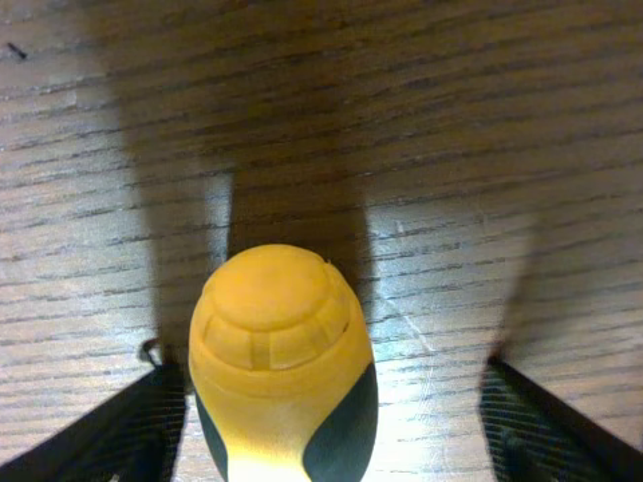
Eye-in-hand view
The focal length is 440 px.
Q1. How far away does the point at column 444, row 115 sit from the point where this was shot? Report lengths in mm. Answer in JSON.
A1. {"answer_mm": 63}

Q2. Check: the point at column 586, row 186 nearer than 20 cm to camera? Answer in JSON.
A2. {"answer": true}

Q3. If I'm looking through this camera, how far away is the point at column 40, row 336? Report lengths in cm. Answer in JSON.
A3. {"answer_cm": 9.1}

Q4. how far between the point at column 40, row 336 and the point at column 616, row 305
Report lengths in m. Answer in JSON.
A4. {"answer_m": 0.116}

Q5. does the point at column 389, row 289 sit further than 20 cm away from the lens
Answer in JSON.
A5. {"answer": false}

